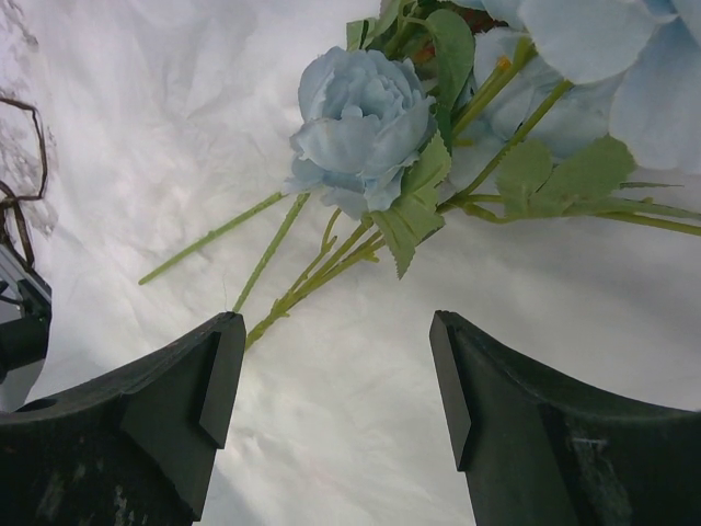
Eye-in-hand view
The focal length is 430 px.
Say which is more distant from the camera: point (529,301) or the pale blue rose located at (356,121).
A) point (529,301) B) the pale blue rose located at (356,121)
A
I'd like the distance from the camera to point (44,192).
A) 29.0 centimeters B) 50.3 centimeters C) 87.4 centimeters D) 16.7 centimeters
B
which one is more distant point (354,169) or point (560,490)
A) point (354,169) B) point (560,490)
A
Measure the pale blue rose located at (356,121) to point (195,307), straight line.
A) 28.6 centimeters B) 6.7 centimeters C) 59.0 centimeters D) 13.9 centimeters
A
